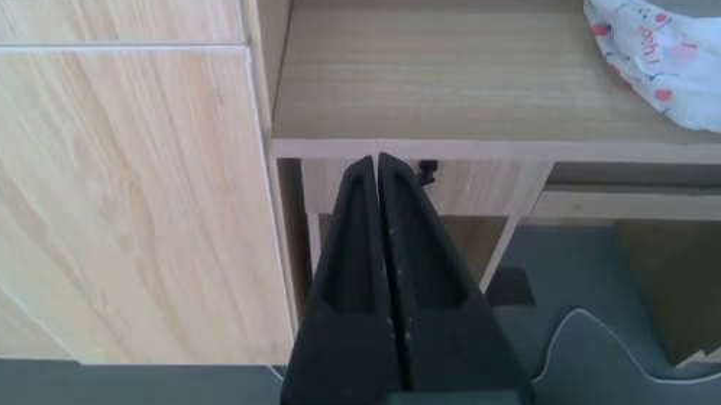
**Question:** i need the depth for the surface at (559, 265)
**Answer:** 44.8 inches.

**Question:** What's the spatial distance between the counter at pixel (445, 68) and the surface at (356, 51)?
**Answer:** 4.2 inches.

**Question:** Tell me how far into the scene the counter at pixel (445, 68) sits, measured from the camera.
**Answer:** 21.7 inches.

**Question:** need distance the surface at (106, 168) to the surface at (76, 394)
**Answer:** 25.2 inches.

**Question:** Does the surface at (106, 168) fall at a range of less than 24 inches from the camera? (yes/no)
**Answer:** Yes.

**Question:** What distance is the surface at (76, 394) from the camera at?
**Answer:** 34.8 inches.

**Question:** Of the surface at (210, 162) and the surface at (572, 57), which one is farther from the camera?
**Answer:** The surface at (572, 57).

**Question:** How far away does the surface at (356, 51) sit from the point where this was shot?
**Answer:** 22.2 inches.

